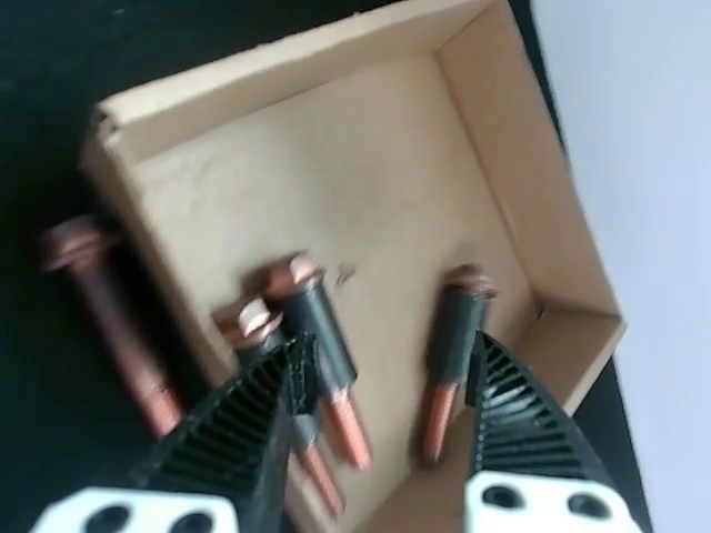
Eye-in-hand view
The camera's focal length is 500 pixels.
Need to know if the cardboard box @ (500, 146) is further from the camera than the surface at (370, 320). Yes or no?
yes
Measure how far the surface at (659, 265) and the cardboard box @ (500, 146) are from each other. Use cm.
~10.8 centimetres
Is the surface at (197, 58) farther from the camera than the surface at (657, 46)? Yes or no?
no
